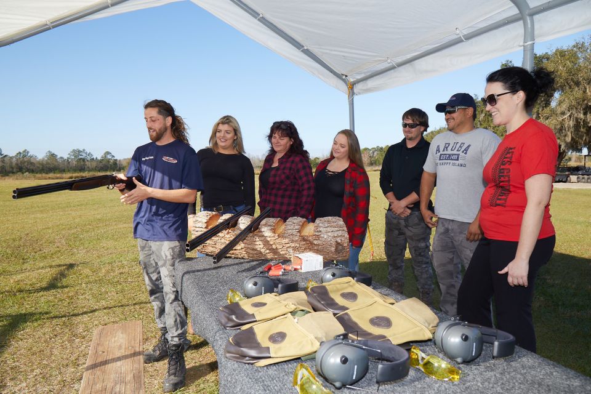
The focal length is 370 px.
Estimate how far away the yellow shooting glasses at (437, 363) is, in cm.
136.0
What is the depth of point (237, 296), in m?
2.141
